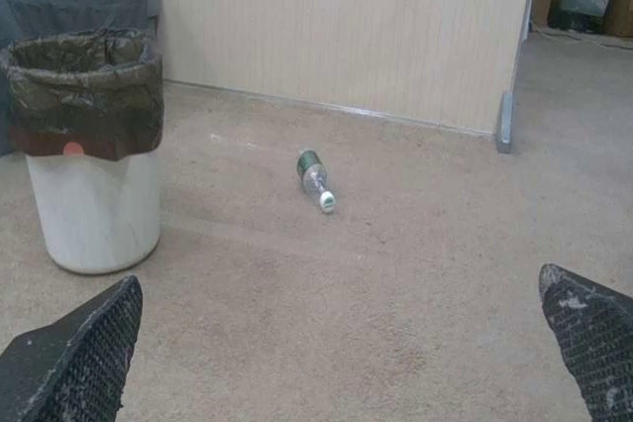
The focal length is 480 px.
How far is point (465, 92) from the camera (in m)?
1.401
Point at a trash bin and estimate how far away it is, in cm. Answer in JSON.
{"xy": [86, 91], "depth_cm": 63.7}
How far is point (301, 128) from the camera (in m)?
1.327
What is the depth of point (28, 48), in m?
0.756
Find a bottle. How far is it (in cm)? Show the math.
Location: (310, 168)
Opposite edges: (304, 151), (326, 212)
Size in the image = sqrt((326 - 304)**2 + (212 - 151)**2) = 65 px
Physical size ~ 13.0 cm
Depth = focal length * physical size / size in the image = 480 * 13.0 / 65 = 96.0 cm
